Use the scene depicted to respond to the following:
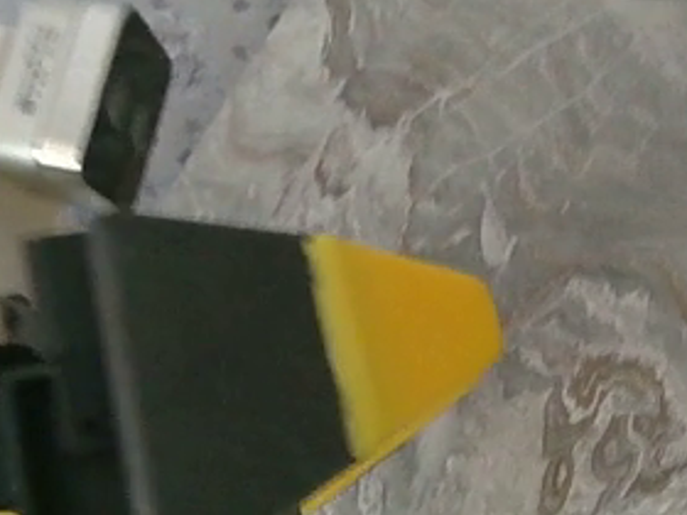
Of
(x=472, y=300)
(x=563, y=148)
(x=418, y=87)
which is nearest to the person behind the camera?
(x=472, y=300)

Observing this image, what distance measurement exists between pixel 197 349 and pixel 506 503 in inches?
5.86

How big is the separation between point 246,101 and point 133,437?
46.8 cm

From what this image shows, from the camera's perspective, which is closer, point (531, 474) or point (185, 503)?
point (185, 503)

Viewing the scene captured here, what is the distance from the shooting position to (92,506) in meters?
0.16

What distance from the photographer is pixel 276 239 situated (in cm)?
15.2

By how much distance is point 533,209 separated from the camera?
0.32 meters

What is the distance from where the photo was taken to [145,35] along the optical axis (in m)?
0.22

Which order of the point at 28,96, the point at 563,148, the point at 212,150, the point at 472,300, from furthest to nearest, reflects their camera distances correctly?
the point at 212,150, the point at 563,148, the point at 28,96, the point at 472,300

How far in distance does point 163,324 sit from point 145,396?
0.035 feet

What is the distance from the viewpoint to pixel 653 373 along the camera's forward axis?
9.75 inches

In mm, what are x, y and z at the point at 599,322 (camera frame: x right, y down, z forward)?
(74, 19, 272)

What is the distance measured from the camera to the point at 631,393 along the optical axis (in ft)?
0.82

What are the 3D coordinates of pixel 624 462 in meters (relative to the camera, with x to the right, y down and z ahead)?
(0.072, 0.053, 0.243)

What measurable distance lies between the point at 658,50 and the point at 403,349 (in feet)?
0.65

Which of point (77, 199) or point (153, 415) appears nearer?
point (153, 415)

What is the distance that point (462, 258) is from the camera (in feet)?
1.12

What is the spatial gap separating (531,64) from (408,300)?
9.10 inches

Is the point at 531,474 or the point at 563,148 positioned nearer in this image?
the point at 531,474

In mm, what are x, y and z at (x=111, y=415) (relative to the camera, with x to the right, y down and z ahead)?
(-35, 24, 154)

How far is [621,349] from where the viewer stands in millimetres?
261

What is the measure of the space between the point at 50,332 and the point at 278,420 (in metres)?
0.04

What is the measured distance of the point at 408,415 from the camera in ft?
0.49
